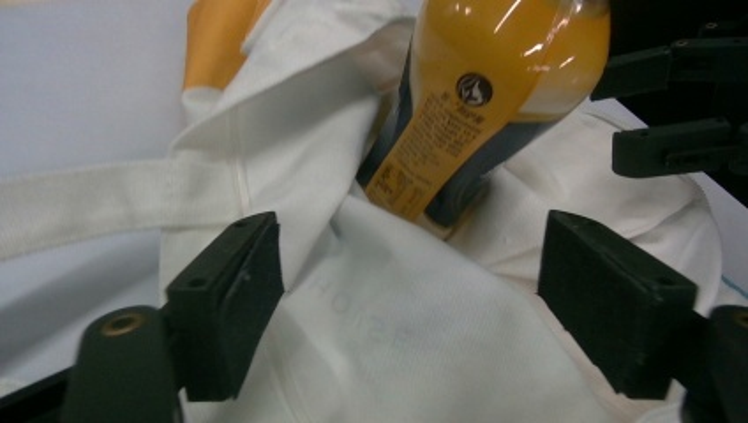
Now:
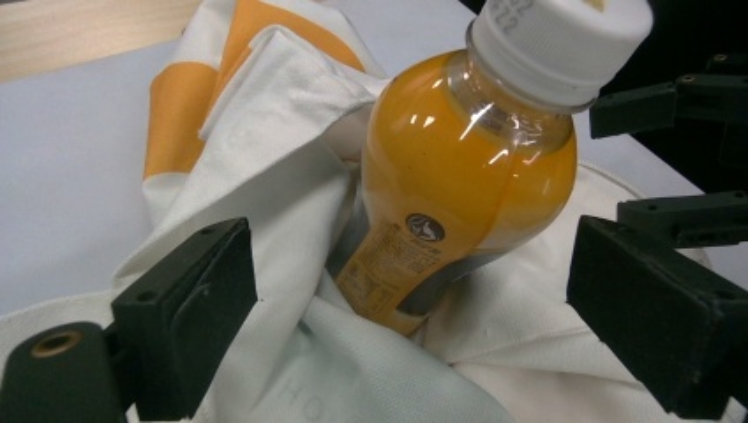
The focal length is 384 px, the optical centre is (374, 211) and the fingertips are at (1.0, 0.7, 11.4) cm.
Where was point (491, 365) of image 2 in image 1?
[506, 275]
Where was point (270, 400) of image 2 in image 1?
[300, 294]
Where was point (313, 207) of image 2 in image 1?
[348, 117]
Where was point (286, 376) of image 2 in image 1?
[315, 274]
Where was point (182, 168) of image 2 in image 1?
[221, 82]
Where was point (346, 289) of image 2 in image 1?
[376, 196]
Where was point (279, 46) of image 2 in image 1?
out of view
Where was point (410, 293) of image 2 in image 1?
[443, 186]
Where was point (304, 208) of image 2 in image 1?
[340, 118]
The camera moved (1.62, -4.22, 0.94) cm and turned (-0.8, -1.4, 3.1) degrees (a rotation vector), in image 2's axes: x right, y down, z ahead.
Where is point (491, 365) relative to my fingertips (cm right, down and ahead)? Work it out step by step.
Same point in image 1: (506, 275)
Lens distortion: small
Corrected for the turn = (506, 275) rotated by (0.8, 1.4, -3.1) degrees = (519, 263)
Disparity in y = 263 − 365 = -102 px
Pixels from centre = 263 − 211 = 52 px
Depth = (focal length × move down − pixels from centre × move ahead) / disparity = (384 × (-4.22) − 52 × 0.94) / (-102) = (-1620.48 − 48.88) / (-102) = -1669.36 / (-102) = 16.4 cm
Right of the camera = (x − centre x) × depth / focal length = (491 − 374) × 16.4 / 384 = 5.0 cm
Down from the camera = (y − centre y) × depth / focal length = (365 − 211) × 16.4 / 384 = 6.6 cm
Offset = (right, down, depth) − fingertips = (5.0, 6.6, 16.4) − (1.0, 0.7, 11.4) = (4.0, 5.9, 5.0) cm
Would the fingertips close on that exact spot? no
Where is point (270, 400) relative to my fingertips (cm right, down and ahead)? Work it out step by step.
Same point in image 1: (300, 294)
Lens distortion: small
Corrected for the turn = (300, 294) rotated by (0.8, 1.4, -3.1) degrees = (314, 292)
Disparity in y = 292 − 400 = -108 px
Pixels from centre = 292 − 211 = 81 px
Depth = (focal length × move down − pixels from centre × move ahead) / disparity = (384 × (-4.22) − 81 × 0.94) / (-108) = (-1620.48 − 76.14) / (-108) = -1696.62 / (-108) = 15.7 cm
Right of the camera = (x − centre x) × depth / focal length = (270 − 374) × 15.7 / 384 = -4.3 cm
Down from the camera = (y − centre y) × depth / focal length = (400 − 211) × 15.7 / 384 = 7.7 cm
Offset = (right, down, depth) − fingertips = (-4.3, 7.7, 15.7) − (1.0, 0.7, 11.4) = (-5.3, 7.0, 4.3) cm
Would the fingertips close on that exact spot? no
